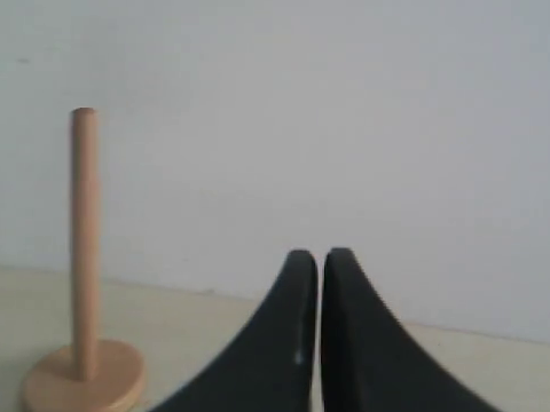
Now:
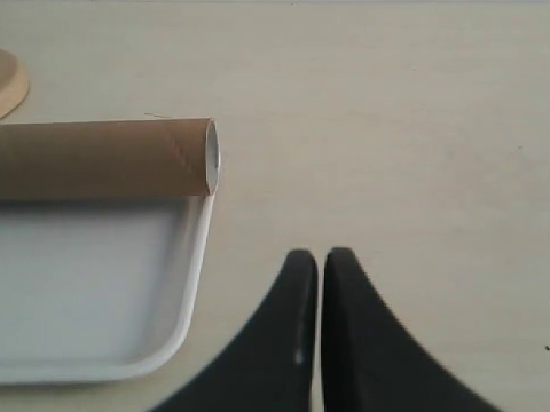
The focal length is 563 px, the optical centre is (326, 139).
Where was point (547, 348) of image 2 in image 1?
out of view
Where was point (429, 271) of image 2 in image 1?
out of view
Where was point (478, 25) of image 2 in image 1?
[524, 368]
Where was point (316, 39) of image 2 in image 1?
hidden
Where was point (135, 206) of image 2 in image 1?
out of view
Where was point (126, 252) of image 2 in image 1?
out of view
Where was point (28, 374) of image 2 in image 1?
out of view
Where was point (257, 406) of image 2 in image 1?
on the gripper
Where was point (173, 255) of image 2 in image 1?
out of view
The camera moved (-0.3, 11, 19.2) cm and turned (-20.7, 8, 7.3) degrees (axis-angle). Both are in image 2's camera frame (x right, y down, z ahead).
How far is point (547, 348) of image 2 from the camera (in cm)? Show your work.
Same point in image 1: out of view, so can't triangulate
Depth ≈ 30.3 cm
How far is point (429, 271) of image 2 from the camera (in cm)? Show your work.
Same point in image 1: out of view, so can't triangulate
Depth ≈ 34.3 cm
